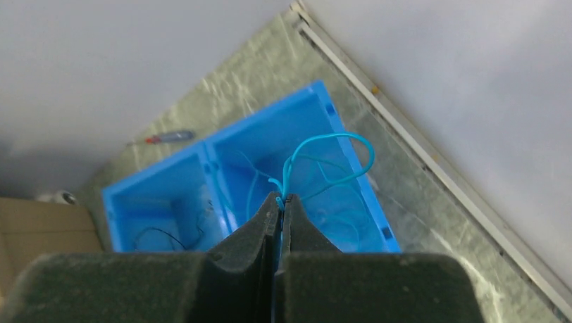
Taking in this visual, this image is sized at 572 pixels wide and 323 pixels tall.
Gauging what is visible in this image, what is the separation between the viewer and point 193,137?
1.632 ft

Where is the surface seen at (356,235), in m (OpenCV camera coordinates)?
(0.092, 0.095, 0.392)

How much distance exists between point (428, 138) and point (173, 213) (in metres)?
0.389

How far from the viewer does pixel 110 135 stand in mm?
507

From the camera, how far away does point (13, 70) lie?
1.142 feet

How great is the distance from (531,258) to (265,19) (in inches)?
19.06

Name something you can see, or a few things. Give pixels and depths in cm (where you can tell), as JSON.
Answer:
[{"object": "thin blue cable", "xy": [332, 136]}, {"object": "blue bin", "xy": [168, 197], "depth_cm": 45.6}, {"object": "red-handled screwdriver", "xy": [164, 137], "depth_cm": 50.9}]

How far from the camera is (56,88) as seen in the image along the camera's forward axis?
0.392 m

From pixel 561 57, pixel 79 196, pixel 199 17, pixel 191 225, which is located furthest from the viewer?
pixel 79 196

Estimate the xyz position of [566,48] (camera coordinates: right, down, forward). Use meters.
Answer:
(0.137, -0.055, 0.143)

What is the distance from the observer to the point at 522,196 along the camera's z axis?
29.4 centimetres

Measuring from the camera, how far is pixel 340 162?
0.415m

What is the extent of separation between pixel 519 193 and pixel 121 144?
572mm

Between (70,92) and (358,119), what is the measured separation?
386mm

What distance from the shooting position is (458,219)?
363mm

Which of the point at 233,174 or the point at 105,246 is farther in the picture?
the point at 105,246

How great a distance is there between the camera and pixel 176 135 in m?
0.501

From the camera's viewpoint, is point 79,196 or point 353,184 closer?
point 353,184
